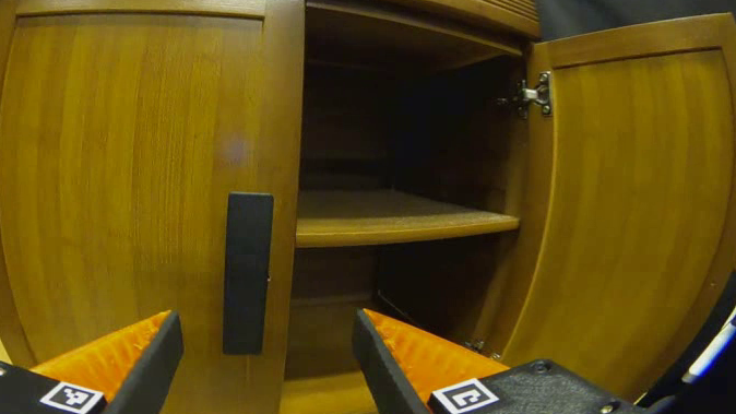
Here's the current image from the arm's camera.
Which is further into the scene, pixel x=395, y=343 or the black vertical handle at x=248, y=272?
the black vertical handle at x=248, y=272
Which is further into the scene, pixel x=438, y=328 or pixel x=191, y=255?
pixel x=438, y=328
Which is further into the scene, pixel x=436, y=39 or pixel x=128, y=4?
pixel x=436, y=39
